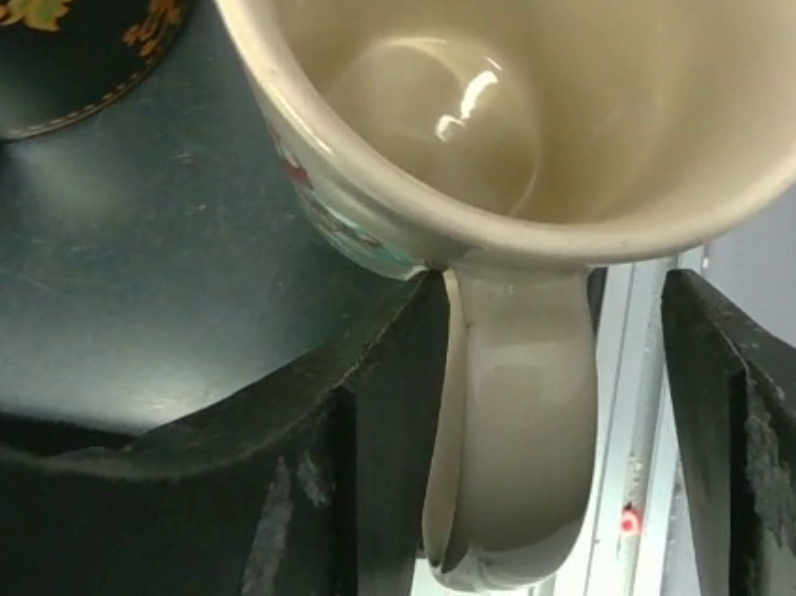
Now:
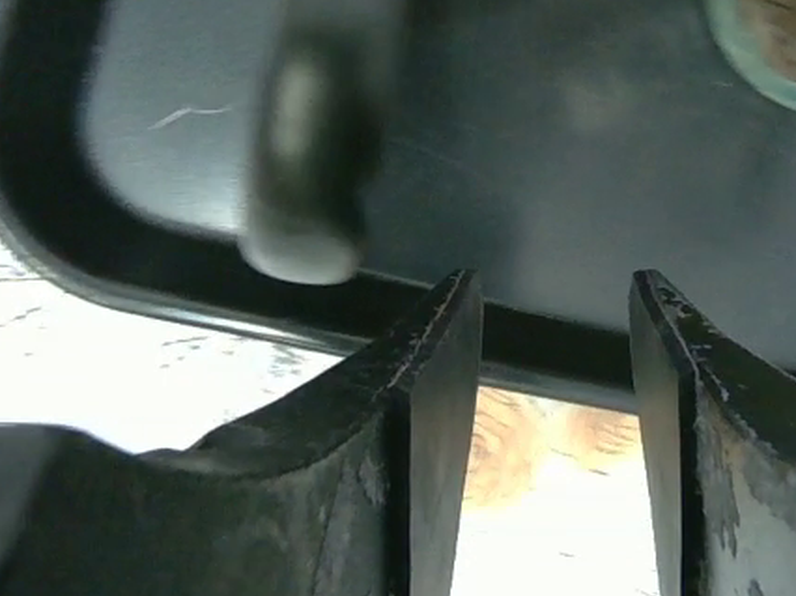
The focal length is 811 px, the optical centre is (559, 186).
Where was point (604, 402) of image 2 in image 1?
hidden
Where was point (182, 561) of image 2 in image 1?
on the gripper
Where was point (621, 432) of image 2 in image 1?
hidden
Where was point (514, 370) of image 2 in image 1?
hidden
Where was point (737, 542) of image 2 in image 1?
on the gripper
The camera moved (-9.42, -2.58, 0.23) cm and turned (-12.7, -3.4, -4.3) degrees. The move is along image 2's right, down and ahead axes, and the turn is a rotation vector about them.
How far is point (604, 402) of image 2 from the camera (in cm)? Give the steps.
Same point in image 1: hidden, so can't triangulate
Estimated depth ~ 19.4 cm
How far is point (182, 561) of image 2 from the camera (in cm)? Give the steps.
Same point in image 1: it moves with the camera, so can't triangulate
Estimated depth ~ 4.3 cm
